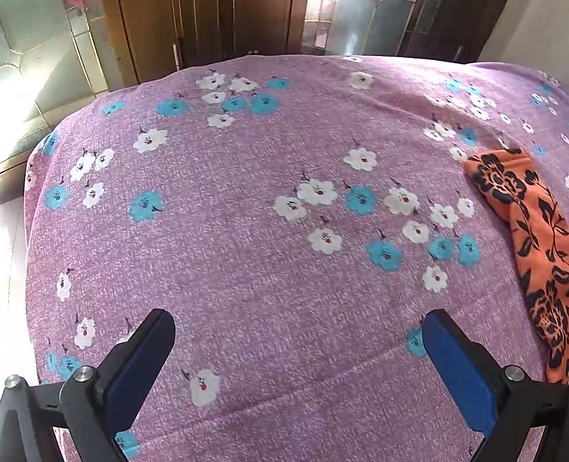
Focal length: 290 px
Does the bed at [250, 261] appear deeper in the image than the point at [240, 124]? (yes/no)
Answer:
No
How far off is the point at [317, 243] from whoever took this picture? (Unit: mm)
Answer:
167 millimeters
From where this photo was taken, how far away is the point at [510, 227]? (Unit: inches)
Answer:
7.3 inches
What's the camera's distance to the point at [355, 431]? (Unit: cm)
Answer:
12.0 centimeters
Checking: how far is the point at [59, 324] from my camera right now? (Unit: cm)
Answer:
14.0 centimeters
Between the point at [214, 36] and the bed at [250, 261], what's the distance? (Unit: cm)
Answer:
53.2 centimeters
